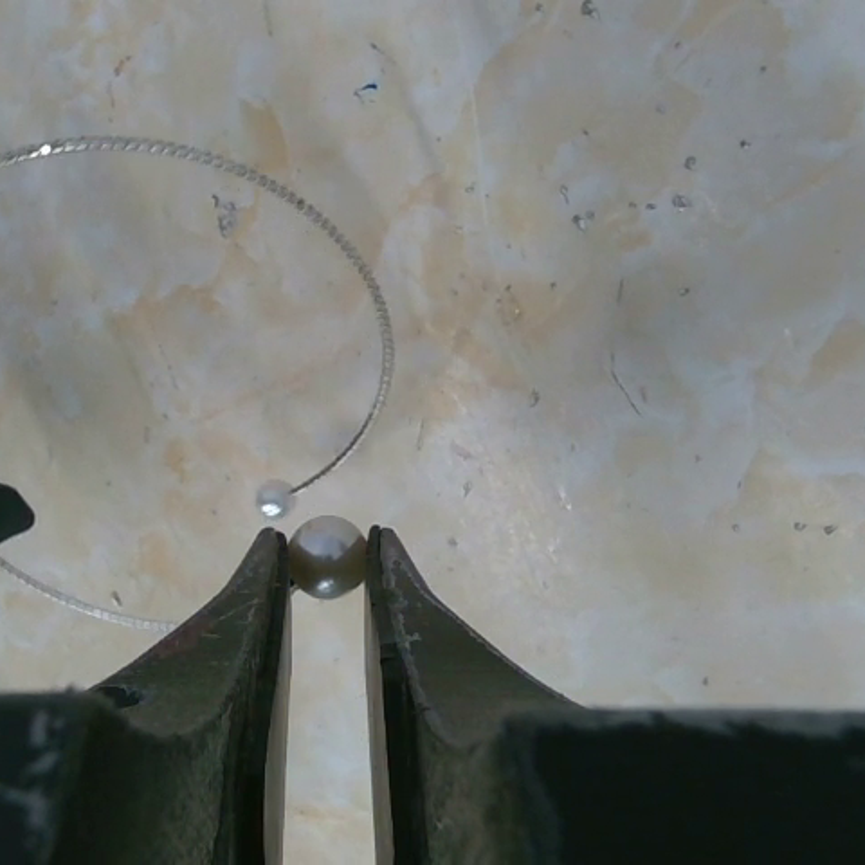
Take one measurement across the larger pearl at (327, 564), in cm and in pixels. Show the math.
Physical span: about 1.5 cm
Endpoints: (327, 516), (327, 599)
Span in pixels = 599 - 516 = 83 px
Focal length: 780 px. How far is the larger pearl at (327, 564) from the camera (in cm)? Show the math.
Depth = focal length * physical span / span in pixels = 780 * 1.5 / 83 = 14.1 cm
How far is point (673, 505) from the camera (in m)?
0.181
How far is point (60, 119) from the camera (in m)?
0.246
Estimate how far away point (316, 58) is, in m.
0.192
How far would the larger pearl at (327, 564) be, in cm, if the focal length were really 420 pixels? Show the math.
Depth = focal length * physical span / span in pixels = 420 * 1.5 / 83 = 7.6 cm
